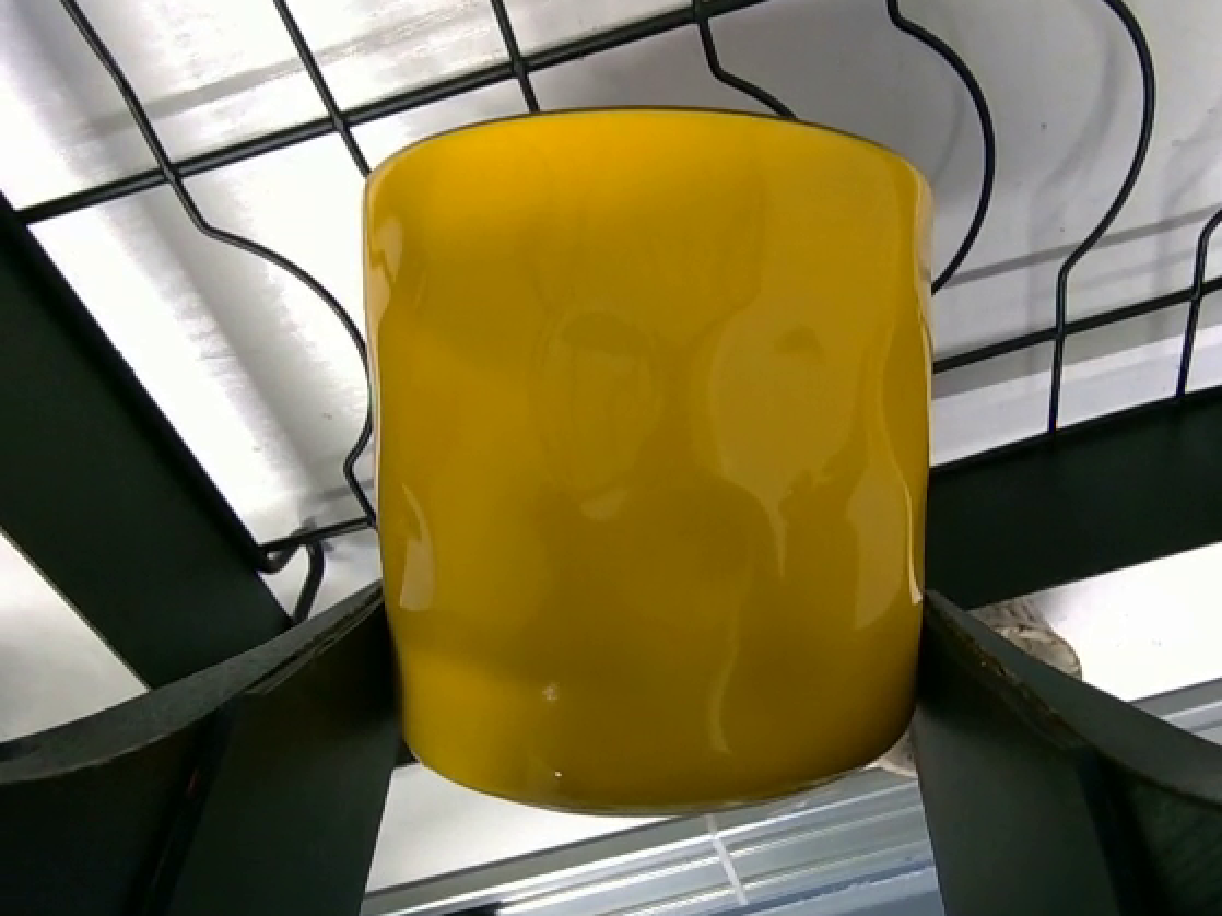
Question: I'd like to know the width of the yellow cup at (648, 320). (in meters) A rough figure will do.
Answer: 0.07 m

